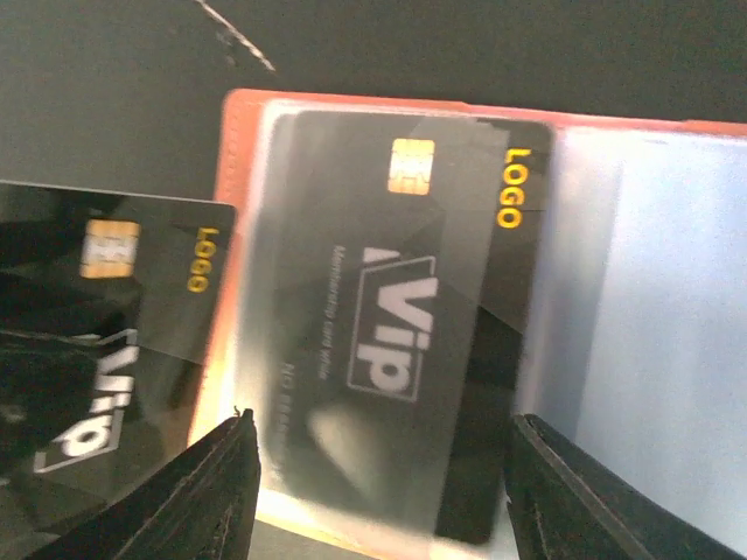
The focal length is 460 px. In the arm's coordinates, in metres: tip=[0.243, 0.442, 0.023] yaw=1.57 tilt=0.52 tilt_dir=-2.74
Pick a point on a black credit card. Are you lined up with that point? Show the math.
Black credit card: at (377, 204)
Spot straight below the gripper: (382, 439)
Error right in the picture ≈ 0.000 m
Error up in the picture ≈ 0.049 m
Picture right, in the arm's axes = (cos(yaw), sin(yaw)) = (cos(1.57), sin(1.57)) = (0.001, 1.000)
Picture up, in the arm's axes = (-sin(yaw), cos(yaw)) = (-1.000, 0.001)
Move = error right × picture right + error up × picture up = 0.000 × (0.001, 1.000) + 0.049 × (-1.000, 0.001) = (-0.049, 0.000) m
Goal = tip + move = (0.243, 0.442) + (-0.049, 0.000) = (0.194, 0.442) m
Length of the move = √((-0.049)² + 0.000²) = 0.049 m
Lined up (within 0.02 m)? 0.049 ≥ 0.02, so no
